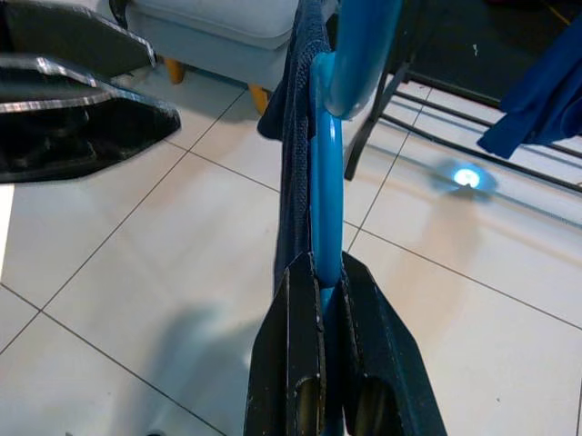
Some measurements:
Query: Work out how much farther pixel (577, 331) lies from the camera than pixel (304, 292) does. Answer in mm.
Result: 686
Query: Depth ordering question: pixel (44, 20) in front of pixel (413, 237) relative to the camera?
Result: yes
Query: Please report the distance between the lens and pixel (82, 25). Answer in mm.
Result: 150
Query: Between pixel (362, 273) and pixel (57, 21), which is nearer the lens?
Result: pixel (362, 273)
